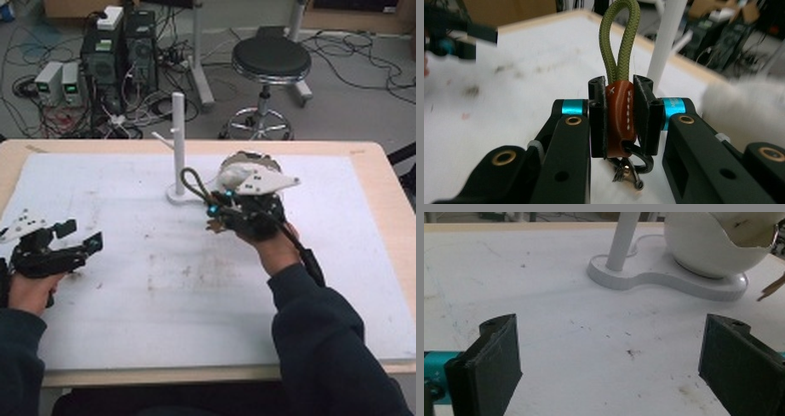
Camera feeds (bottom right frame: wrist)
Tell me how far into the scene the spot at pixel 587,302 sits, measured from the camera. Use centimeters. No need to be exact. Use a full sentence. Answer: The estimated depth of the spot at pixel 587,302 from the camera is 28 centimeters.
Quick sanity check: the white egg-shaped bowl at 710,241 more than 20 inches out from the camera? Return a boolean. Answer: false
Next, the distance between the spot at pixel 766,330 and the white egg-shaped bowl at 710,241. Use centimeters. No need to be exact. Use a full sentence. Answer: The spot at pixel 766,330 and the white egg-shaped bowl at 710,241 are 12 centimeters apart.
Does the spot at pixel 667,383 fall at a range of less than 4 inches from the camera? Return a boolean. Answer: false
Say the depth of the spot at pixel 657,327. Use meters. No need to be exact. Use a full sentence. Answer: The spot at pixel 657,327 lies at roughly 0.28 meters from the camera.
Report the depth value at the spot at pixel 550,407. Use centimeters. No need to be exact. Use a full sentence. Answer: The camera is separated from the spot at pixel 550,407 by 17 centimeters.
